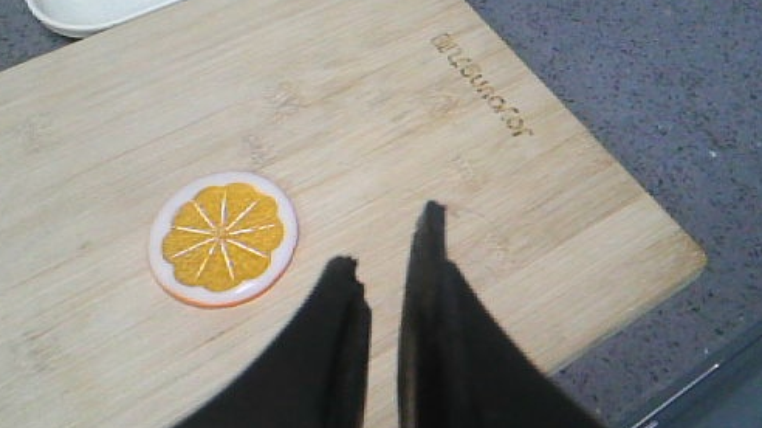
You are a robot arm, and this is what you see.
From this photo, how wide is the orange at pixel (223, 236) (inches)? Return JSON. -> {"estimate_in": 2.2}
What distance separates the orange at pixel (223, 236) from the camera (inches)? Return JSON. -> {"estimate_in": 11.8}
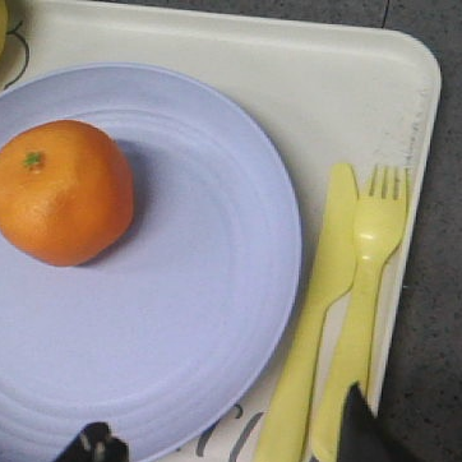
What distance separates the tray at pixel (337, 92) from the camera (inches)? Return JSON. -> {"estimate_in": 13.9}
